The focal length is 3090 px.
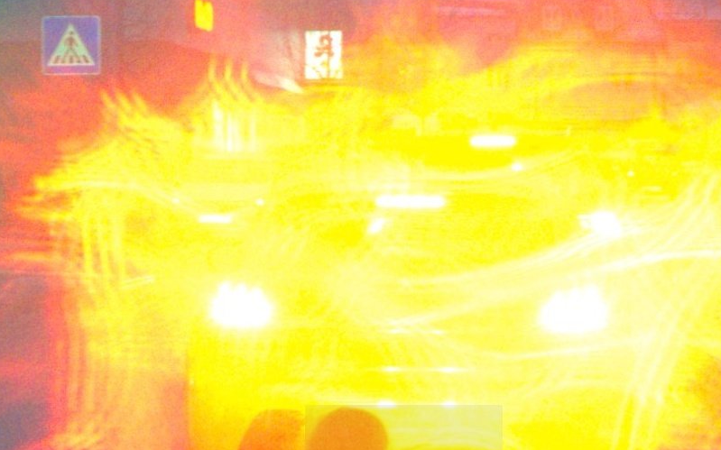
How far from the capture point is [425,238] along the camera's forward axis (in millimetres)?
11348

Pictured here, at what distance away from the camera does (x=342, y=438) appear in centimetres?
1111

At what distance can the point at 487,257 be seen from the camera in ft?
37.0

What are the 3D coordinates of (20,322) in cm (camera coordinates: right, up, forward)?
(-434, -123, 3938)

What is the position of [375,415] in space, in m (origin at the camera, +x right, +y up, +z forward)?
(0.05, -0.68, 11.12)

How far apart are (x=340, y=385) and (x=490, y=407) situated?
0.55 m

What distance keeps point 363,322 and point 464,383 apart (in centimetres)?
43

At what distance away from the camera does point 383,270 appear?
11.1 metres

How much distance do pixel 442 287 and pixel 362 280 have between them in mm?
292

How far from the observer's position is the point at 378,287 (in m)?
11.2

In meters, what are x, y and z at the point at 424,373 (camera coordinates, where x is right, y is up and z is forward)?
(0.23, -0.53, 11.14)

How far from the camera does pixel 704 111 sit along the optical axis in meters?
32.7

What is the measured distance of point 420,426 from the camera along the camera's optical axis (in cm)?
1107

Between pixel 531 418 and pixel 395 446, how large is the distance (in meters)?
0.50

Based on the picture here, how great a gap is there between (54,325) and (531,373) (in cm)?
2888

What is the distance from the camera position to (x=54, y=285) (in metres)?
39.7

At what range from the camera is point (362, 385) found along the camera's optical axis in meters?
11.1
